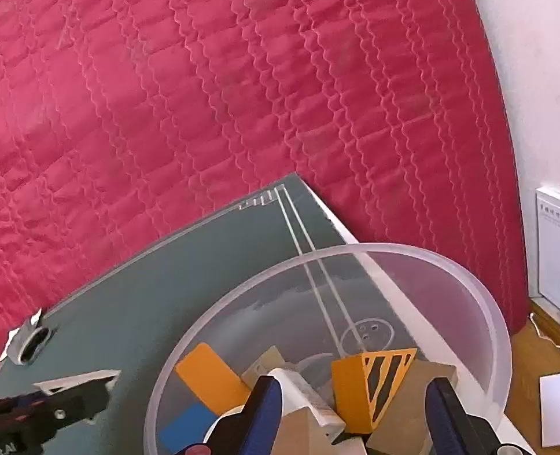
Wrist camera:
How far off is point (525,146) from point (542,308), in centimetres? Somewhere around 48.5 cm.
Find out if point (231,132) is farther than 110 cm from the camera No.
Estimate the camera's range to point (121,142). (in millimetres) It's roughly 626 mm from the lens.
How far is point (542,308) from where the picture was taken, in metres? I'd estimate 0.803 m.
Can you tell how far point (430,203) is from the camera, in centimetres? The depth is 72.0 cm.
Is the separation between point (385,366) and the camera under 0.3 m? Yes.
